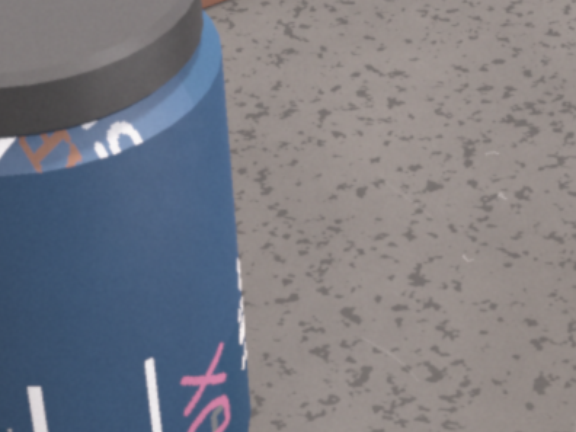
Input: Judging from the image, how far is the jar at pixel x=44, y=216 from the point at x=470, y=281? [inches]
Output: 6 inches
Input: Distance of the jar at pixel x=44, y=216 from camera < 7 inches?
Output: No
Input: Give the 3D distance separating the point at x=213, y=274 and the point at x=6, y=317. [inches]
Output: 2 inches
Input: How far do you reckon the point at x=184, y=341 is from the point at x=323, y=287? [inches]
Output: 4 inches
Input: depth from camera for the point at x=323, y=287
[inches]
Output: 21 inches
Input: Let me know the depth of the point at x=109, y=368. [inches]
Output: 17 inches
